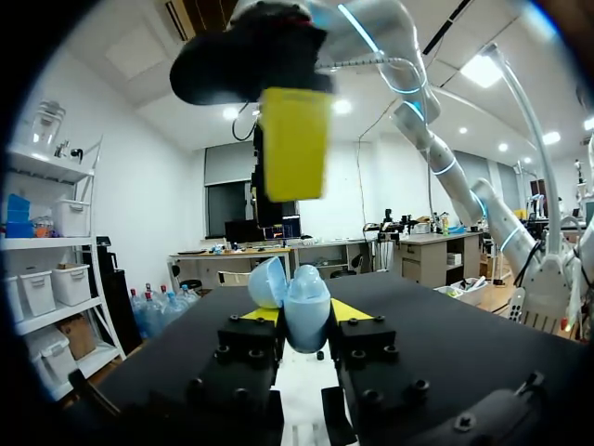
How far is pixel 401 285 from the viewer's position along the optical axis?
52.9 cm

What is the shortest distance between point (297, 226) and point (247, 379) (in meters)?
2.611

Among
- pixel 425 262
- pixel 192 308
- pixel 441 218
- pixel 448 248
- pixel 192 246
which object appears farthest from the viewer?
pixel 192 246

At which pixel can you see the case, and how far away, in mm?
(294, 305), 84 mm

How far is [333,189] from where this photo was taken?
2.937 metres

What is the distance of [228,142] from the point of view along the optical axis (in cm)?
283.4

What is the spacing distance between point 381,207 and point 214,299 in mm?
2817

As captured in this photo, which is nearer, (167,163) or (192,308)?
(192,308)

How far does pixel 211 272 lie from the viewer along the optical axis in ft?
8.633

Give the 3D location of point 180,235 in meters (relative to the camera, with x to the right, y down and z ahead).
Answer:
(-1.868, 0.129, 2.478)

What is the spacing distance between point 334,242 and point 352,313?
2400 mm

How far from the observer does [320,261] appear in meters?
2.689

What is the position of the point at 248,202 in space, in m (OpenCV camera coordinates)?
(-0.916, -0.392, 2.990)

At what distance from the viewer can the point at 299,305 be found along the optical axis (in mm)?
84

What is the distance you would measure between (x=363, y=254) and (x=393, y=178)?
128.8 cm

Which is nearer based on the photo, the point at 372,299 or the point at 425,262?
the point at 372,299

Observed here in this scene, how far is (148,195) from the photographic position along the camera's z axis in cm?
177.8

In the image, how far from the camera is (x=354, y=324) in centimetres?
7.4
